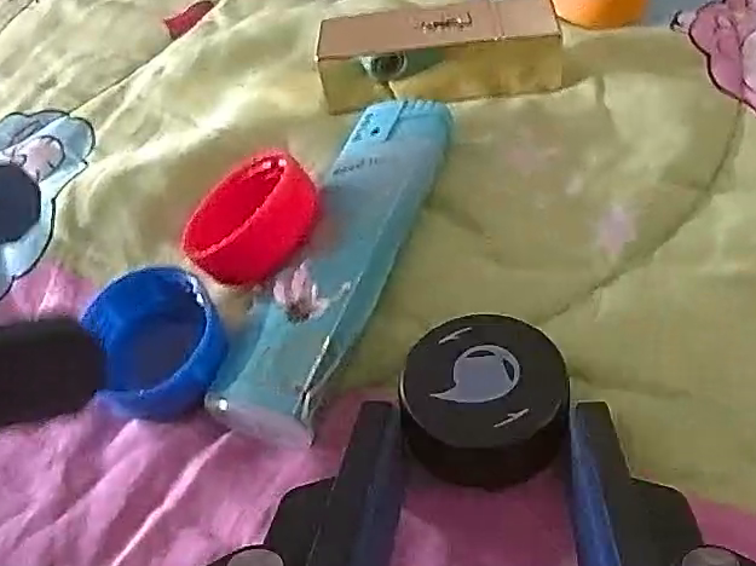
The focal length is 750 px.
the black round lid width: 28mm
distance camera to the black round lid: 121mm
